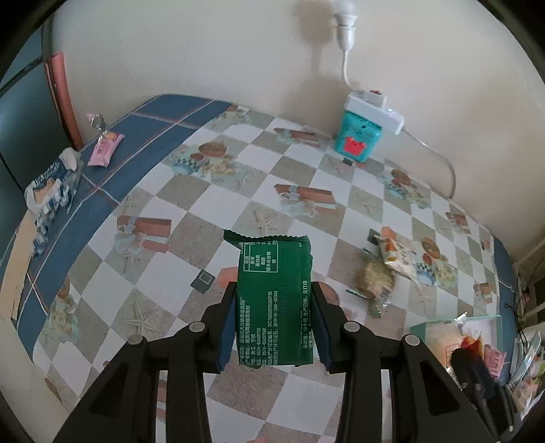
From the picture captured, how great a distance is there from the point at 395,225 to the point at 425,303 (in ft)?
0.46

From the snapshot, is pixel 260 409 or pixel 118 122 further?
pixel 118 122

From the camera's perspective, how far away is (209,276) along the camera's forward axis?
227 mm

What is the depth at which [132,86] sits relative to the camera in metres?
0.48

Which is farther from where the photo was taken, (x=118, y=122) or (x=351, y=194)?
(x=118, y=122)

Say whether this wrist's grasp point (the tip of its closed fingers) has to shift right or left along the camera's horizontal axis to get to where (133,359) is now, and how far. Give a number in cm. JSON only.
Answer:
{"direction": "left", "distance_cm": 4.9}

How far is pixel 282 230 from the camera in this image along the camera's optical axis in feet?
0.89

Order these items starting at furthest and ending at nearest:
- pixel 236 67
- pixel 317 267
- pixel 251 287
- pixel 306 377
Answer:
pixel 236 67
pixel 317 267
pixel 306 377
pixel 251 287

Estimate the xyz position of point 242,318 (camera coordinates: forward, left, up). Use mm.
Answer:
(98, 15, -42)

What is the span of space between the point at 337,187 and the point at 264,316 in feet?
0.94

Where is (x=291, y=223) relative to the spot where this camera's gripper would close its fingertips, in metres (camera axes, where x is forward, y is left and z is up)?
(0.150, -0.027, 0.050)

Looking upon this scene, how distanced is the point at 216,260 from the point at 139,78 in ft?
2.30

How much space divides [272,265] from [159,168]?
0.987 ft

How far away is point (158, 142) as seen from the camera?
0.34 metres

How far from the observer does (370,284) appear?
0.738 ft

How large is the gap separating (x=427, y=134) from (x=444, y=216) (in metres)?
0.18

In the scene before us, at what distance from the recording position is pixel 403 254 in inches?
9.66

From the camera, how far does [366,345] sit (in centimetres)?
6.3

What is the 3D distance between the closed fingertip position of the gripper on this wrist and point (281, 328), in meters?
0.04

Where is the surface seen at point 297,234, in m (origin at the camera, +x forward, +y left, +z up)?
(0.272, -0.033, 0.000)

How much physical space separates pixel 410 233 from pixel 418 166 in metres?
0.20

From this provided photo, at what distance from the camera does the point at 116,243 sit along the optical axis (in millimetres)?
226

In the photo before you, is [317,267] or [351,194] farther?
[351,194]

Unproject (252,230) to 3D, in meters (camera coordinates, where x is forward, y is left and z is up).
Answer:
(0.266, 0.024, 0.004)

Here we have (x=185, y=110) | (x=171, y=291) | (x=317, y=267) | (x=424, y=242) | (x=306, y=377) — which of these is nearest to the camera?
(x=306, y=377)

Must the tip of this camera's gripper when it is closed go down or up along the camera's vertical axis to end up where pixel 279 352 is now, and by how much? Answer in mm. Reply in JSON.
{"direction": "down", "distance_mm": 24}

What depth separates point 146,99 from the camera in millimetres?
510
